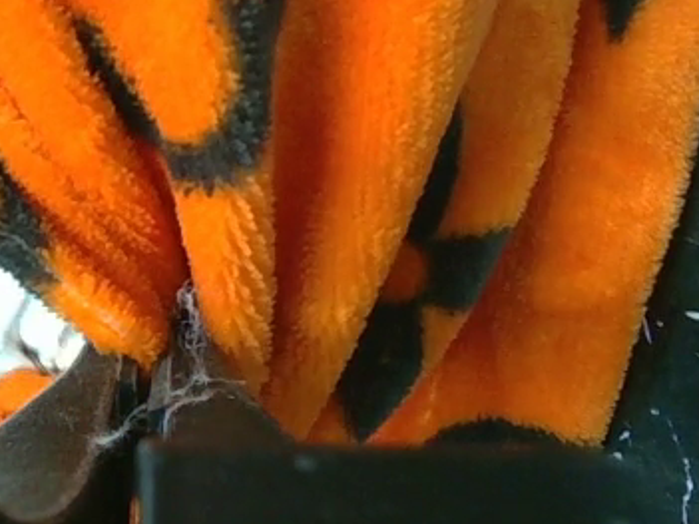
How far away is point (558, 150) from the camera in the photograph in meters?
0.151

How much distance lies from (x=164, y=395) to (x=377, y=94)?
43 millimetres

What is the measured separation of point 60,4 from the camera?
0.090 metres

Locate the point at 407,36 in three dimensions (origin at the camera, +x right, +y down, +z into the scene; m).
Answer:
(0.006, -0.026, 0.101)

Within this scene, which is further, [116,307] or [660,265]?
[660,265]

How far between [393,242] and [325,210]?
0.036 ft

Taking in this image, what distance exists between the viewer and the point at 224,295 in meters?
0.108

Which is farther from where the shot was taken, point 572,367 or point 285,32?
point 572,367

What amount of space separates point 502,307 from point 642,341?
28 millimetres

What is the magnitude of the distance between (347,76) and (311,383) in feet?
0.146

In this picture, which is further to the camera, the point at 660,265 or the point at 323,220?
the point at 660,265

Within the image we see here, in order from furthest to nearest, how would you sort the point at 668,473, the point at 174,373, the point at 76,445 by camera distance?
the point at 668,473 → the point at 174,373 → the point at 76,445

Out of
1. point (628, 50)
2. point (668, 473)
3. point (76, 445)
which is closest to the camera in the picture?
point (76, 445)

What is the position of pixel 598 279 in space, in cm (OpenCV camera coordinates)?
(4.1, 0.3, 15.6)

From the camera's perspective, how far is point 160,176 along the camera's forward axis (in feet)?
0.335

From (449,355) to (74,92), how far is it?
93 mm

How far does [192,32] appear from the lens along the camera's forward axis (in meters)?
0.089

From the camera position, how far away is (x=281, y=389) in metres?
0.123

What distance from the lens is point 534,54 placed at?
0.127m

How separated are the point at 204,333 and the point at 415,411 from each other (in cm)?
6.0

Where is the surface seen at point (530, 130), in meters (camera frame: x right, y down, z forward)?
(0.026, -0.020, 0.133)

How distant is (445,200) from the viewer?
0.432ft

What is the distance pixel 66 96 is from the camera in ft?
0.302
